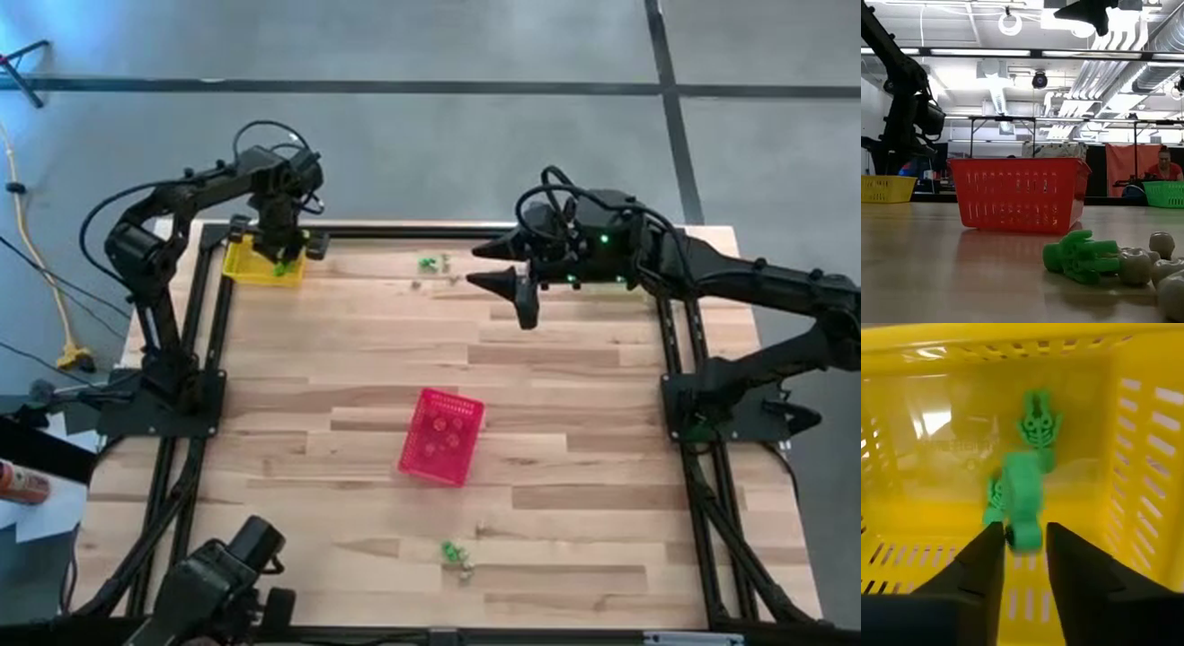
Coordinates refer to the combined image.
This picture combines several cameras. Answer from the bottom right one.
| tool-frame move to the green trinket at (1022, 494) | 0 cm to the left, 2 cm up and 1 cm back |
